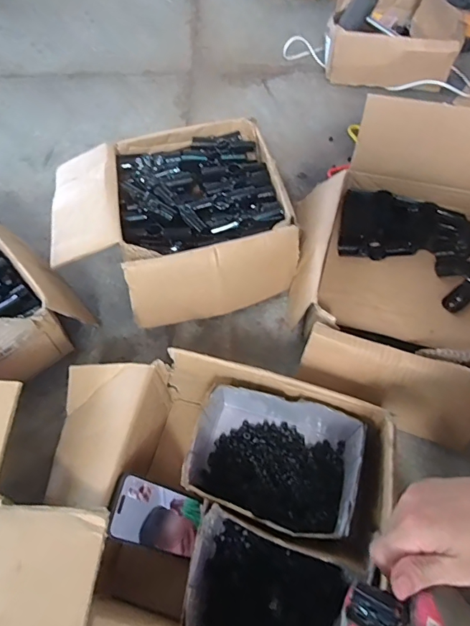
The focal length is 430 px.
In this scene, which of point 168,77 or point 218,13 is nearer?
point 168,77

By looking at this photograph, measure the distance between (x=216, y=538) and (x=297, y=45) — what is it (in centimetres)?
129.6

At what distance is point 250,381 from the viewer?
61.2 cm

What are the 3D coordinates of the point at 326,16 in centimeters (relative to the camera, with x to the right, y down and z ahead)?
(30.4, -98.4, 138.4)

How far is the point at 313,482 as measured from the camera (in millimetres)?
613

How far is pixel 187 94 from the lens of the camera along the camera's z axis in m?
1.179

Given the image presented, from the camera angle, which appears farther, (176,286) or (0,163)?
(0,163)

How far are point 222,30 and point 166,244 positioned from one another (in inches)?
39.46

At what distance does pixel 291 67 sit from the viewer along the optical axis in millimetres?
1237

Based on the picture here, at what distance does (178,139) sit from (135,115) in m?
0.325

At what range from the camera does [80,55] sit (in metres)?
1.326

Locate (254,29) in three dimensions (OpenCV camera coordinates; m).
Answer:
(0.065, -0.945, 1.392)

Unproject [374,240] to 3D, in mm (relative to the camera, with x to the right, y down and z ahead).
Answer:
(249, -130, 767)

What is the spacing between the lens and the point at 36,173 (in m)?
1.012

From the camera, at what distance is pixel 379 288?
2.404 ft

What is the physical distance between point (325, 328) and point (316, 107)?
767 mm

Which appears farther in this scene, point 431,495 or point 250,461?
point 250,461

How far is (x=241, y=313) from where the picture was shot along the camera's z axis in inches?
31.31

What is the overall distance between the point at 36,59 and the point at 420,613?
1.589 meters

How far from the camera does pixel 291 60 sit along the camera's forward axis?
1.253 meters

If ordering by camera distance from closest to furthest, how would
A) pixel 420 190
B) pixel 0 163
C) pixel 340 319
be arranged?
pixel 340 319, pixel 420 190, pixel 0 163

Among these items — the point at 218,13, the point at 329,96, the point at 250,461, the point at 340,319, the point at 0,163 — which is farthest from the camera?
the point at 218,13

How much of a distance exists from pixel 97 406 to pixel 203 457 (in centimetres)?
17.6
